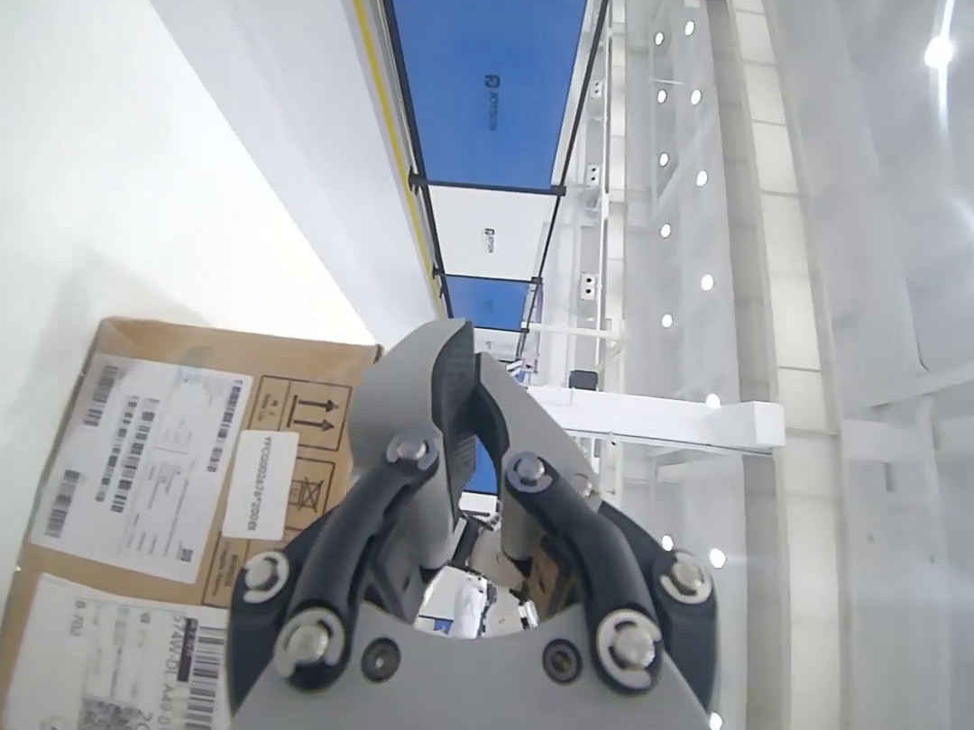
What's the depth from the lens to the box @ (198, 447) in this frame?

210 mm.

